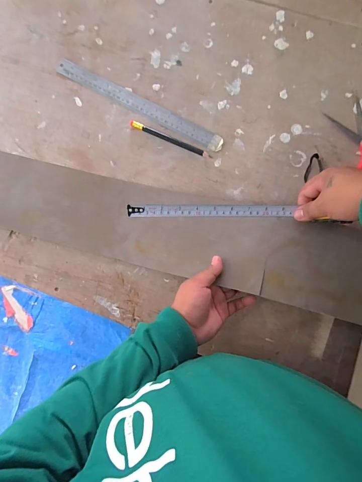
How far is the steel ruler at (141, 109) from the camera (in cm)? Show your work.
Edge pixels: (59, 63), (221, 147)
Actual size across the line of sight ≈ 32.6 cm
Size in the image = √((221 - 59)² + (147 - 63)²) = 182 px
Focal length ≈ 280 px
Distance = focal length × actual size / size in the image = 280 × 32.6 / 182 = 50.2 cm
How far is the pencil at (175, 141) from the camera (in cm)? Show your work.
Edge pixels: (130, 122), (210, 156)
Actual size across the line of sight ≈ 15.1 cm
Size in the image = √((210 - 130)² + (156 - 122)²) = 87 px
Distance = focal length × actual size / size in the image = 280 × 15.1 / 87 = 48.6 cm
